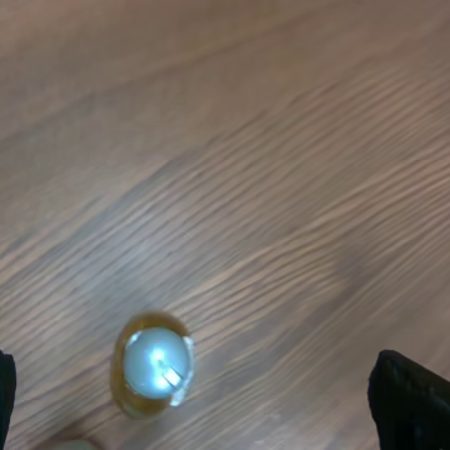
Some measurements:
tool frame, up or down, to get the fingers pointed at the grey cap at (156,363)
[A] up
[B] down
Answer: B
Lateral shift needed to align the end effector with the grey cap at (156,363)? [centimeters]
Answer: left by 1.2 cm
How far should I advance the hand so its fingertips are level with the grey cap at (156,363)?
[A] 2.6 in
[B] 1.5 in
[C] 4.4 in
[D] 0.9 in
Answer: A
